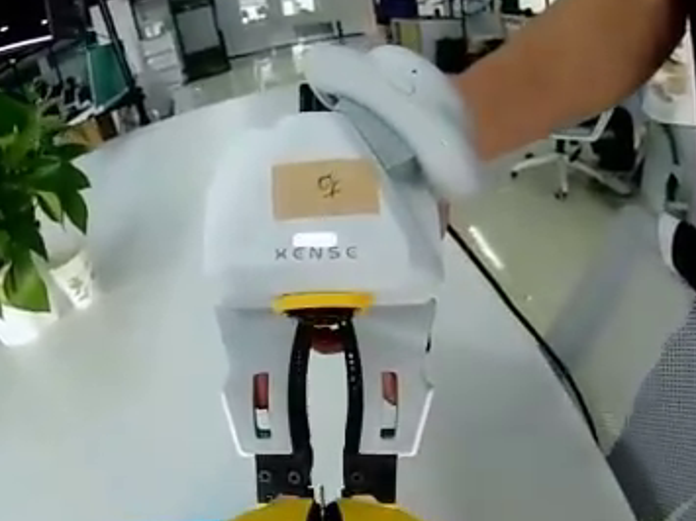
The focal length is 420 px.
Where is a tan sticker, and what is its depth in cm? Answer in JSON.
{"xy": [342, 185], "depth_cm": 9.8}
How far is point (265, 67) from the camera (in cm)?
437.8
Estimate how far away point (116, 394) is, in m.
0.403
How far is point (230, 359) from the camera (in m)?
0.166
